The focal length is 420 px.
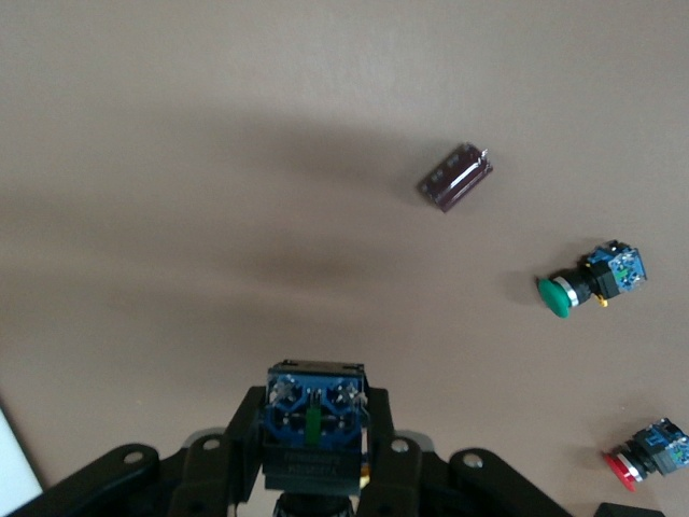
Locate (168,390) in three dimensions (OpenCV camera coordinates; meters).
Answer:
(-0.182, 0.132, 0.421)

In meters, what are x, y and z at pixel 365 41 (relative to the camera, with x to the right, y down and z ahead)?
(0.014, -0.164, 0.311)

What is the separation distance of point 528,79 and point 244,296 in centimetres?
29.9

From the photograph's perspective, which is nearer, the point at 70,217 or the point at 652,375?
the point at 70,217

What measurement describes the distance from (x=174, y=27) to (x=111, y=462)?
0.310m

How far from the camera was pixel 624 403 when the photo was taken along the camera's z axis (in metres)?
0.426

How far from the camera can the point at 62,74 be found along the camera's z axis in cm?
32.0

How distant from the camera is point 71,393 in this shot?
423 mm

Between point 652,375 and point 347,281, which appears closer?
point 347,281

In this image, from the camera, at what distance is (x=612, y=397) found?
424 mm

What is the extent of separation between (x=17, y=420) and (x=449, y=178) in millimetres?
499

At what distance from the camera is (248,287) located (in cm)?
38.1

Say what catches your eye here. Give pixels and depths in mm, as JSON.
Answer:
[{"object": "green-capped button", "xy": [589, 283], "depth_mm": 354}]

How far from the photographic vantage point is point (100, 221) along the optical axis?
36.0cm

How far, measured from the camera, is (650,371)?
1.352 feet

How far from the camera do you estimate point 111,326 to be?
0.396 metres

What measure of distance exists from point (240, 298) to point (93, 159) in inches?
6.65

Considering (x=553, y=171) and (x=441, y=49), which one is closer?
(x=441, y=49)
